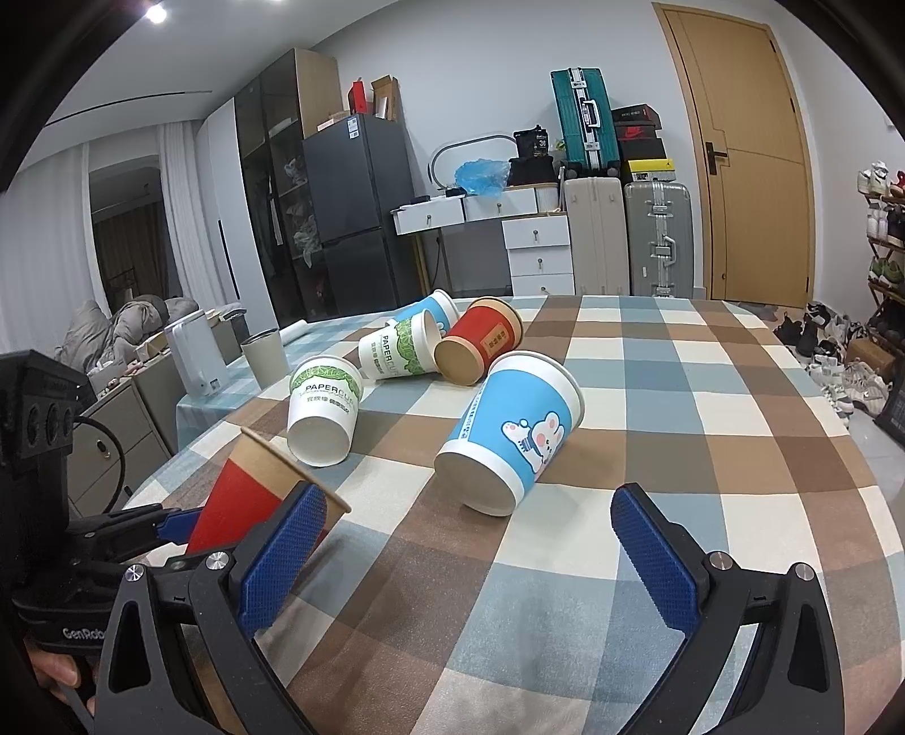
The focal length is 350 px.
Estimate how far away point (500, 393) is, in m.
0.200
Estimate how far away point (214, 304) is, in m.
2.563
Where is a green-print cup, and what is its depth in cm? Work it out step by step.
Position in the image: (397, 350)
Edge pixels: (394, 323), (405, 375)
Size in the image = √((405 − 394)² + (375 − 323)²) = 53 px
True size ≈ 5.9 cm
Distance = focal length × true size / size in the image = 350 × 5.9 / 53 = 39.0 cm
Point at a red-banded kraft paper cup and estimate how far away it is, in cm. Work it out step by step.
Position in the image: (488, 330)
Edge pixels: (444, 376), (512, 308)
Size in the image = √((512 − 444)² + (376 − 308)²) = 96 px
True size ≈ 10.3 cm
Distance = focal length × true size / size in the image = 350 × 10.3 / 96 = 37.6 cm
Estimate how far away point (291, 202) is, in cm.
208.6
